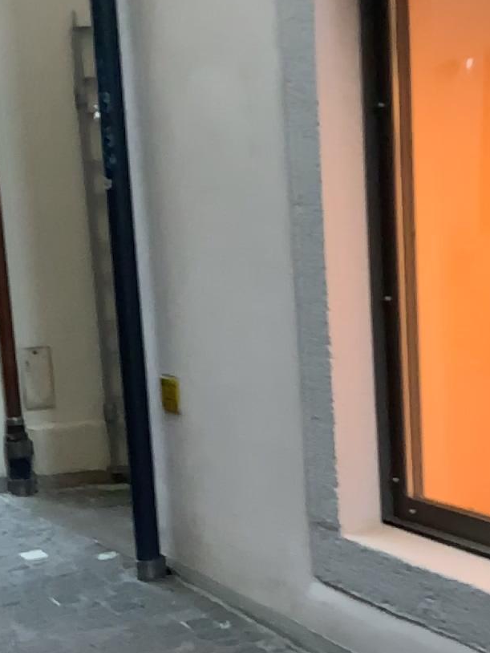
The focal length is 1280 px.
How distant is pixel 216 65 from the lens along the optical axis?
3.71 meters

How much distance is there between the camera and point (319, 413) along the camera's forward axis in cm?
340

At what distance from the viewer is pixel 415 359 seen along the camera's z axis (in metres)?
3.41

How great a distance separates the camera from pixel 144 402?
437 centimetres

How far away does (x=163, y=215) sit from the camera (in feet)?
13.7

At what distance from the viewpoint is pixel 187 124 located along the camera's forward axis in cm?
394

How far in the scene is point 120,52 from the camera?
4279 millimetres

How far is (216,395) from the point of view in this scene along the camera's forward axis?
3944mm
